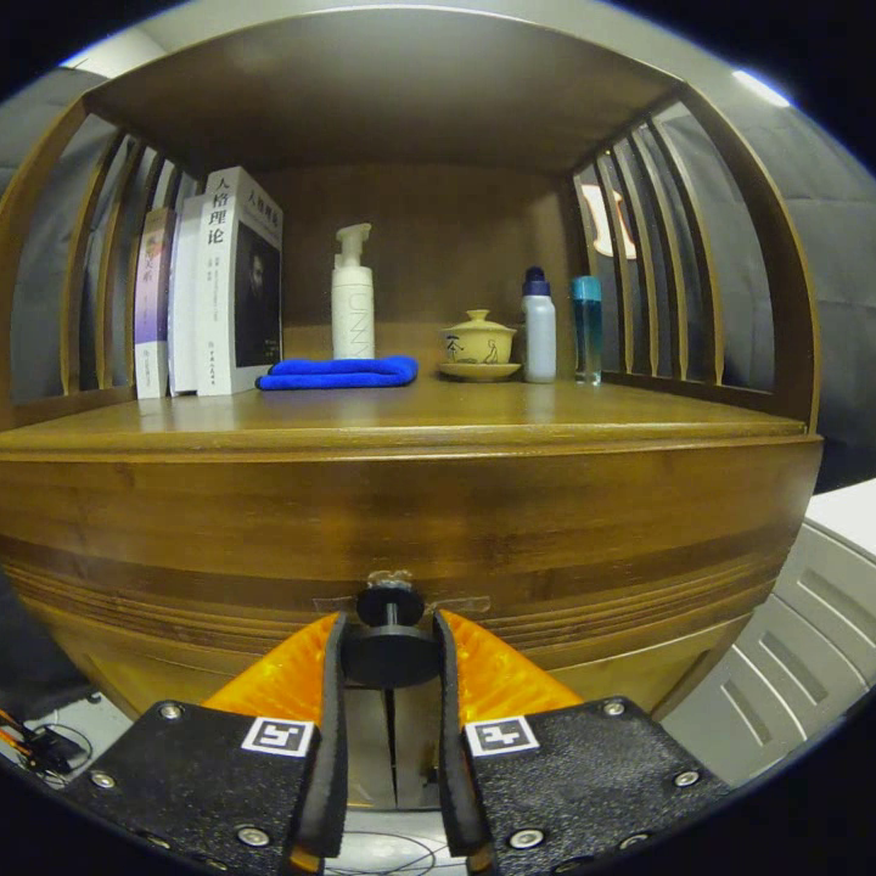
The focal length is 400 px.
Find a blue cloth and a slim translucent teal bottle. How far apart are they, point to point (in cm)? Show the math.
Blue cloth: pixel (296, 372), depth ≈ 35.2 cm
Slim translucent teal bottle: pixel (588, 287), depth ≈ 35.8 cm
Difference in the image plane ≈ 32.4 cm
Depth difference = 35.8 - 35.2 = 0.6 cm
Distance = √(difference in the image plane² + depth difference²) = √(32.4² + 0.6²) = 32.4 cm
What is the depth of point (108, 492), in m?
0.145
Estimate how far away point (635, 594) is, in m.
0.153
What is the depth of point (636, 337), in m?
0.347
